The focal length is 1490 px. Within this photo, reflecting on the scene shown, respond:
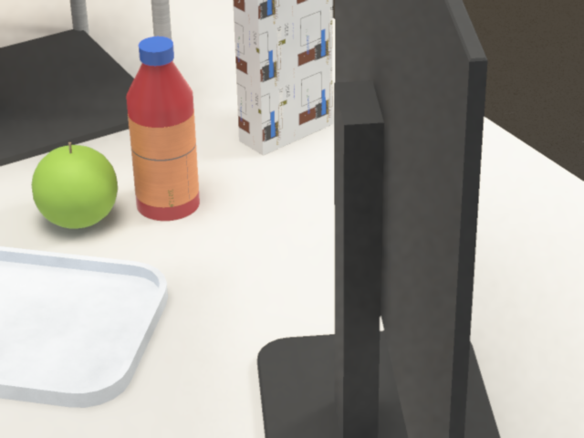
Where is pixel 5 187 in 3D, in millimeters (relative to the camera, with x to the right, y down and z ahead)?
(-267, -29, 1387)

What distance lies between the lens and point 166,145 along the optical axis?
1.292 metres

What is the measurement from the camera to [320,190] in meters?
1.374

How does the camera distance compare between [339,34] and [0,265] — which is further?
[0,265]

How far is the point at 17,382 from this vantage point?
112.9cm

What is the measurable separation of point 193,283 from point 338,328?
0.248m

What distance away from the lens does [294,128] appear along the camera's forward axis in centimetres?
143.8

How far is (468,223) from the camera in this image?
26.85 inches

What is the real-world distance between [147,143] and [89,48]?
345 millimetres

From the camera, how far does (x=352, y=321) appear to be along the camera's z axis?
1.002m

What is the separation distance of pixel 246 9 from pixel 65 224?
257 mm

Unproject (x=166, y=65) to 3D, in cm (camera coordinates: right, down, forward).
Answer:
(-10.7, -13.1, 126.9)

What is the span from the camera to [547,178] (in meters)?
1.384

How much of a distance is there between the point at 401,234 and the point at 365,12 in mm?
181

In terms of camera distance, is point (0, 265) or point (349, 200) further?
point (0, 265)

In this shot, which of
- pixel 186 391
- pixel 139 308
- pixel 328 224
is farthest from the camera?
pixel 328 224

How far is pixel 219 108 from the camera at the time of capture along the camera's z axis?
1.505 m

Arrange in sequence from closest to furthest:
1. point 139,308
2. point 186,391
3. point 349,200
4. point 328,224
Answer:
point 349,200 → point 186,391 → point 139,308 → point 328,224

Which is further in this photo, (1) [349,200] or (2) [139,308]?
(2) [139,308]

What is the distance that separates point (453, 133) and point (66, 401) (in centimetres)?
53.4

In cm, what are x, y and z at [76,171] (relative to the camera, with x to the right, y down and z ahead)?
(-18.7, -4.1, 128.6)

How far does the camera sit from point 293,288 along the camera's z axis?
1247 millimetres

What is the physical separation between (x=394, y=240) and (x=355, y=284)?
79 mm
